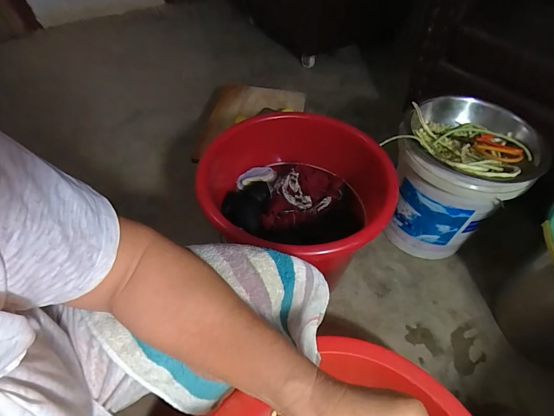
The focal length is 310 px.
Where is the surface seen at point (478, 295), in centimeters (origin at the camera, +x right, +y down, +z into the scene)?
(51.8, 22.5, 78.8)

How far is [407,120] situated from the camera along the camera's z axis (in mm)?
755

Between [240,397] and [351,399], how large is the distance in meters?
0.501

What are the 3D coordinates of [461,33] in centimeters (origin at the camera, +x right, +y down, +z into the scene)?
(53.2, -50.1, 87.8)

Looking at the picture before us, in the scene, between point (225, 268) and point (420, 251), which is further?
point (420, 251)

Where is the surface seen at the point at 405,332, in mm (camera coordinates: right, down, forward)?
(304, 293, 735)

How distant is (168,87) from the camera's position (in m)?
1.371

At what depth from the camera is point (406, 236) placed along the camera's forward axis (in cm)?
83.4

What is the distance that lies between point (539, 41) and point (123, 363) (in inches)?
45.21

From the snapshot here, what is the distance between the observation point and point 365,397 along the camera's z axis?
0.226m

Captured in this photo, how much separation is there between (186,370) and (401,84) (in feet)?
3.616

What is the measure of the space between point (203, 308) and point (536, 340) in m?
0.729

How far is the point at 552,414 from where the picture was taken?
62.4cm

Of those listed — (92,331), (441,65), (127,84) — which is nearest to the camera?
(92,331)

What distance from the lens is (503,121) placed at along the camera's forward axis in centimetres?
69.7

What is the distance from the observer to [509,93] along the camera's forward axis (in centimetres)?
91.5

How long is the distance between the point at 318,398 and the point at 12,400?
0.672 feet

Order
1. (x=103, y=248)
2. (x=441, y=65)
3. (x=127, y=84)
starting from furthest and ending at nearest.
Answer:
(x=127, y=84) → (x=441, y=65) → (x=103, y=248)

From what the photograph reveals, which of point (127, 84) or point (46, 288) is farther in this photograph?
point (127, 84)

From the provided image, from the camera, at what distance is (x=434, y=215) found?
71.4 cm

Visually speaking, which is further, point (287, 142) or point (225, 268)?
point (287, 142)

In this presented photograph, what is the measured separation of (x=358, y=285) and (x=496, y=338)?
333mm

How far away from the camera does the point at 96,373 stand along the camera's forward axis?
0.354 metres
